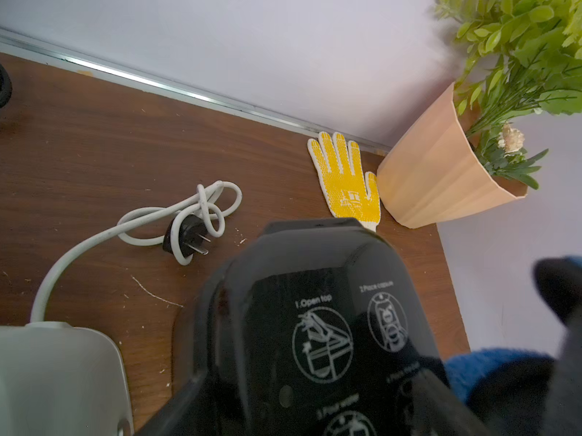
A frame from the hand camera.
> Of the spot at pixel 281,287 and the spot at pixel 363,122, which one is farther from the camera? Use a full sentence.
Between the spot at pixel 281,287 and the spot at pixel 363,122, the one that lies farther from the camera is the spot at pixel 363,122.
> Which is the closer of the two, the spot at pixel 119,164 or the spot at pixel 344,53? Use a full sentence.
When the spot at pixel 119,164 and the spot at pixel 344,53 are compared by distance to the camera, the closer is the spot at pixel 119,164.
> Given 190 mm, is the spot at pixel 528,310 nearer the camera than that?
no
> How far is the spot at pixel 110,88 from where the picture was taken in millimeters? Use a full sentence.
The spot at pixel 110,88 is at a depth of 337 mm.
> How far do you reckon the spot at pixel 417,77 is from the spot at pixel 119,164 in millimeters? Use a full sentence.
The 3D distance between the spot at pixel 417,77 and the spot at pixel 119,164 comes to 453 mm.
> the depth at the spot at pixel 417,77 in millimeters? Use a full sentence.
In this image, the depth of the spot at pixel 417,77 is roughly 404 mm.
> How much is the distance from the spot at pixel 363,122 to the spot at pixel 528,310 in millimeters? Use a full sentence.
A string stretched from the spot at pixel 363,122 to the spot at pixel 528,310 would measure 436 mm.
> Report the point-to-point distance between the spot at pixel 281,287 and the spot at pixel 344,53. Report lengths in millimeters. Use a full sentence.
As the crow flies, the spot at pixel 281,287 to the spot at pixel 344,53 is 381 mm.
